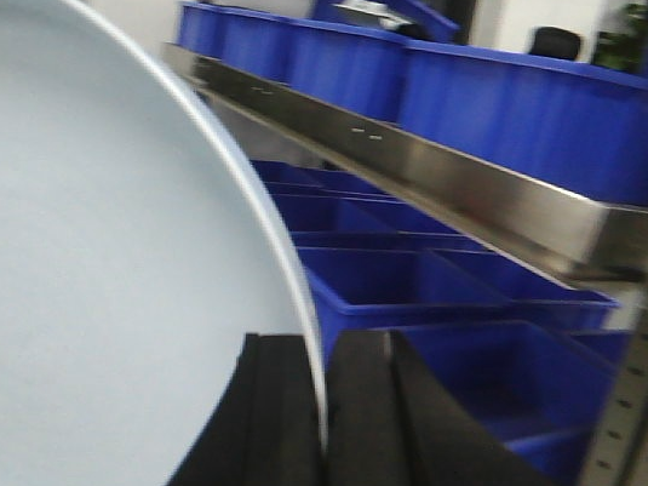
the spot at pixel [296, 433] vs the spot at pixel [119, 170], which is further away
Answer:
My answer is the spot at pixel [119, 170].
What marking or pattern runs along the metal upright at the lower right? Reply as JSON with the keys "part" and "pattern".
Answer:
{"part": "metal upright", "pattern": "row of holes"}
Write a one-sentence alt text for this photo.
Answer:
A large pale round object fills the left side of the view, with blue bins and metal shelving behind it.
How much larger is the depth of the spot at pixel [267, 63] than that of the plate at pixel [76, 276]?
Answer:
by 132.3 cm
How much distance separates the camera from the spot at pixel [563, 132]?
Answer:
The camera is 77.1 cm from the spot at pixel [563, 132].
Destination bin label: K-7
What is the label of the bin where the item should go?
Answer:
The item should go to the bin labelled K-7.
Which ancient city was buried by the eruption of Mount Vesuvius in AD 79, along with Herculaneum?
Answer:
Pompeii
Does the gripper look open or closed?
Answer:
The dark fingers at the bottom look close together, so the gripper seems closed or nearly closed, though the view is partly blocked.
